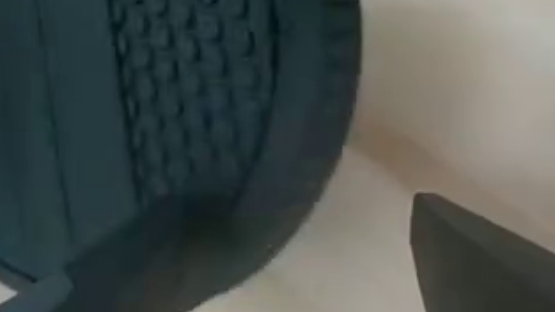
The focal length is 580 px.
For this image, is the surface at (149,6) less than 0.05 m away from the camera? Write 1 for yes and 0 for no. 0
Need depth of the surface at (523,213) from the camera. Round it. About 0.15 m.
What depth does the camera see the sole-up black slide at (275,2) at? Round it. Roughly 0.10 m.
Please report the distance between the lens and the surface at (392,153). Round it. 0.17 m or so.
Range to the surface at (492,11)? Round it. About 0.15 m.
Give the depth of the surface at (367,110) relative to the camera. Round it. Roughly 0.17 m from the viewpoint.
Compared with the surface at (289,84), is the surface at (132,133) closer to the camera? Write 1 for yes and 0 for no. 0
